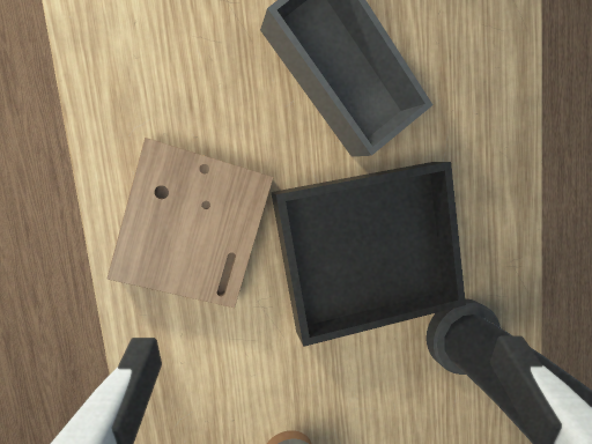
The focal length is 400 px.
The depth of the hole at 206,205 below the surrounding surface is 0.6 cm.
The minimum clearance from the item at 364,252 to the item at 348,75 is 2.2 cm.
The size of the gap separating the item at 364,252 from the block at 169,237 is 0.6 cm.
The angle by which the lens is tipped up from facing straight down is 14°.
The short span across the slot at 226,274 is 0.8 cm.
